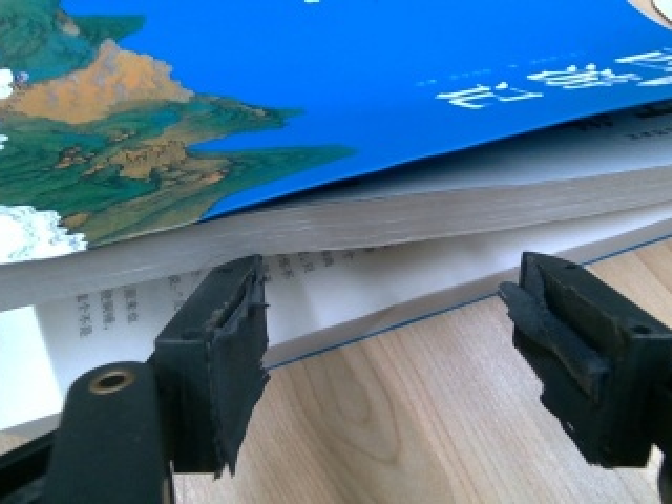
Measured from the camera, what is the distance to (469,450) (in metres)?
0.14

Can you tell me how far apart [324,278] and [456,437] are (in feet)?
0.21

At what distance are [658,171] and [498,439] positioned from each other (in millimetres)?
98

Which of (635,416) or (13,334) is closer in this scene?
(635,416)

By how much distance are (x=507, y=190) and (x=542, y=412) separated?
0.07m

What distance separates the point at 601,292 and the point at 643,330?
12 mm

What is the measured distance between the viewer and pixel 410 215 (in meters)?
0.13

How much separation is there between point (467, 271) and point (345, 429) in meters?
0.06

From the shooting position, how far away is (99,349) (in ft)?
0.37

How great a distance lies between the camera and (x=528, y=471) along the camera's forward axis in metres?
0.13

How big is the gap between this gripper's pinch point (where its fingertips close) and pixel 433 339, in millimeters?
48

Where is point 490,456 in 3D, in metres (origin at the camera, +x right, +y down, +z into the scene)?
(0.046, 0.061, 0.135)

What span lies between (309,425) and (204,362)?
0.260 ft

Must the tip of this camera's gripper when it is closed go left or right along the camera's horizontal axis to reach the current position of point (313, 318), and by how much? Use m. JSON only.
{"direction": "left", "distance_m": 0.019}

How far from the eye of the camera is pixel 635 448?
71 millimetres

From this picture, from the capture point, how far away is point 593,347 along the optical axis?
7.5cm

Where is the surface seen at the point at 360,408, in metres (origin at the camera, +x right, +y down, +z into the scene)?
(0.008, 0.048, 0.139)

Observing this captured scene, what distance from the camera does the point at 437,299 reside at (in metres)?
0.15

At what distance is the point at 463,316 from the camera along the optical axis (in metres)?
0.15

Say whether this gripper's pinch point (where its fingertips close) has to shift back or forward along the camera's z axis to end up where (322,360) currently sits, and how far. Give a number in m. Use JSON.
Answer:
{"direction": "forward", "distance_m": 0.034}

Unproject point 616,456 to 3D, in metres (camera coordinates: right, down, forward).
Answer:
(0.045, 0.033, 0.071)

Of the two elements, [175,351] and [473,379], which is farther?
[473,379]

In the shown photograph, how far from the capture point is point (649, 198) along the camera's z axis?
14.9 cm

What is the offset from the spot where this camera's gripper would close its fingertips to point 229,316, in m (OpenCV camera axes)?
(-0.031, 0.005, -0.032)
